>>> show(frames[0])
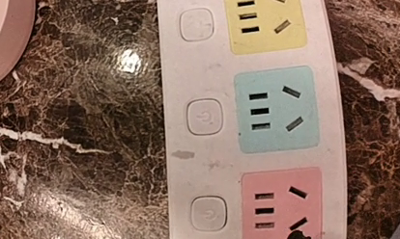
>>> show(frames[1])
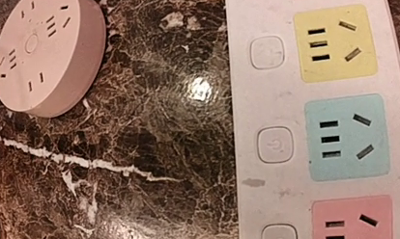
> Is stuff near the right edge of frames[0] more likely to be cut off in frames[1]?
Yes
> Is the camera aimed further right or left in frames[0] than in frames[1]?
Right
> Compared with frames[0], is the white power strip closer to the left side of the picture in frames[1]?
No
